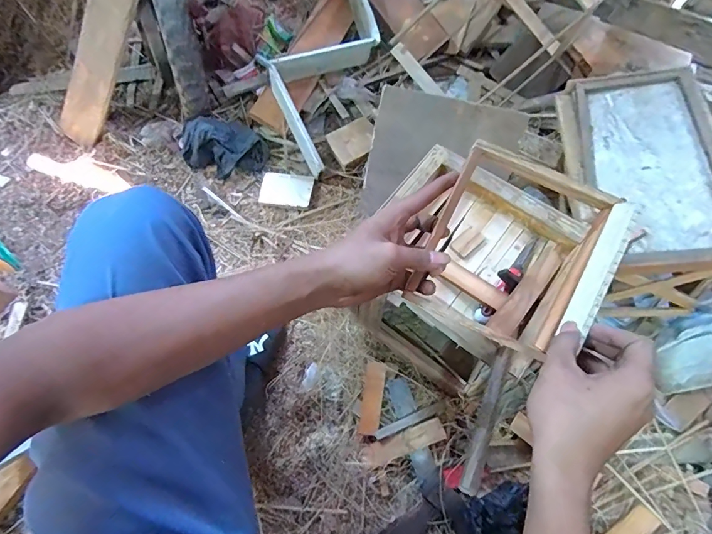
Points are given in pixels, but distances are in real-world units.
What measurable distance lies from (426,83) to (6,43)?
1.266 meters

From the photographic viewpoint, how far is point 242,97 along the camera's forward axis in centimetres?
112.7

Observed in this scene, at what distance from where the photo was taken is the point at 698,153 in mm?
660

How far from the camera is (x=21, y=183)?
1012mm

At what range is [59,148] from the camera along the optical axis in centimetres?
108.5

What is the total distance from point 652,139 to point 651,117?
49mm

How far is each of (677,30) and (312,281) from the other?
1296 mm

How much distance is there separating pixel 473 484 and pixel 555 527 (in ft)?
0.491

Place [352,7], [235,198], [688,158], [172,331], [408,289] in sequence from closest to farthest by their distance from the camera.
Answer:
[172,331] < [408,289] < [688,158] < [235,198] < [352,7]

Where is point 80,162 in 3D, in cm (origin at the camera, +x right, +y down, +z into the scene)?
(-70.7, -26.8, 105.7)

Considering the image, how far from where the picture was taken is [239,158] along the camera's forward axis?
1.007m

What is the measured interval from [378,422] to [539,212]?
44.1cm

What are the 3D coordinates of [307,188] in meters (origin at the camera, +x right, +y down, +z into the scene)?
(-0.116, -0.187, 0.984)

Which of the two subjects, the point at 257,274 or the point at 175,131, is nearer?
the point at 257,274

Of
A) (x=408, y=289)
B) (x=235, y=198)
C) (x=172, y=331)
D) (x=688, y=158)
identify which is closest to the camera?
(x=172, y=331)

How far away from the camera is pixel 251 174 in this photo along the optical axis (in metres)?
1.018

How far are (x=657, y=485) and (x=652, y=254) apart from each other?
410mm

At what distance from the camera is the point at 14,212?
0.973 metres

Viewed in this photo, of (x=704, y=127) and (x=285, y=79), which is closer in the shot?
(x=704, y=127)

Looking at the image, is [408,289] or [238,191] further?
[238,191]

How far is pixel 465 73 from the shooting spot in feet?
3.591

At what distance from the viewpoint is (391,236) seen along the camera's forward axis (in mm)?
377

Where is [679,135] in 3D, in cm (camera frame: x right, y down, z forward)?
(53.9, -22.0, 68.7)
